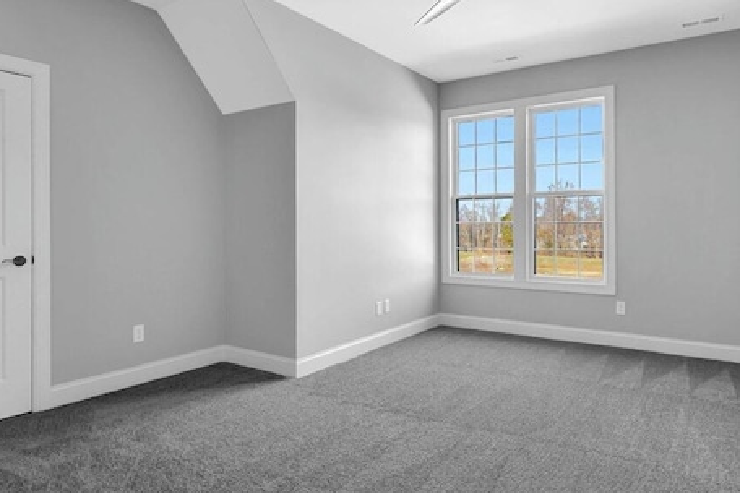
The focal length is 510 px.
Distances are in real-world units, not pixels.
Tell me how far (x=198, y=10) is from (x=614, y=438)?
3.94 metres

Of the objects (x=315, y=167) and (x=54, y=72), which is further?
(x=315, y=167)

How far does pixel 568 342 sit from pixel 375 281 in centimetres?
197

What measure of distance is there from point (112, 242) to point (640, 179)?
14.6 ft

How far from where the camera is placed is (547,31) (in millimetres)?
4125

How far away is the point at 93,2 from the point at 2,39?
2.16ft

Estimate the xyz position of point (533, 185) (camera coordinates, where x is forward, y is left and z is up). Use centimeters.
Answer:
(520, -172, 64)

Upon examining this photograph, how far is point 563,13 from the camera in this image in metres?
3.76

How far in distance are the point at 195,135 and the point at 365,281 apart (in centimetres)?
192

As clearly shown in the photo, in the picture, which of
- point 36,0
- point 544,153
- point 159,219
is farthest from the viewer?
point 544,153

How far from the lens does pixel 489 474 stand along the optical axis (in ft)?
8.05

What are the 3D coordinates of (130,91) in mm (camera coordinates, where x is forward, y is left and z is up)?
(3810, 1754, 1151)

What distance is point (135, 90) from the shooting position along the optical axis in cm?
384

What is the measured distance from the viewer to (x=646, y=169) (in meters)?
4.49

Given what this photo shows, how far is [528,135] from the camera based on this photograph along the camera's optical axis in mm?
5173

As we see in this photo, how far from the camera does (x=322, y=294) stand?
4.24 meters

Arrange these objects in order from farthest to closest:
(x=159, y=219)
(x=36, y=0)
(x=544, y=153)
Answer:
(x=544, y=153) > (x=159, y=219) > (x=36, y=0)

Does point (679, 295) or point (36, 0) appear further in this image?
point (679, 295)

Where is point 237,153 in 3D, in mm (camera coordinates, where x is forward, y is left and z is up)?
(4382, 1117, 806)

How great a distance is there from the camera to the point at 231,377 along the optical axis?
4.08m

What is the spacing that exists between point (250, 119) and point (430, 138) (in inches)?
85.7

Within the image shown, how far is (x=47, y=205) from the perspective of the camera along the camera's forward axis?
3.40m
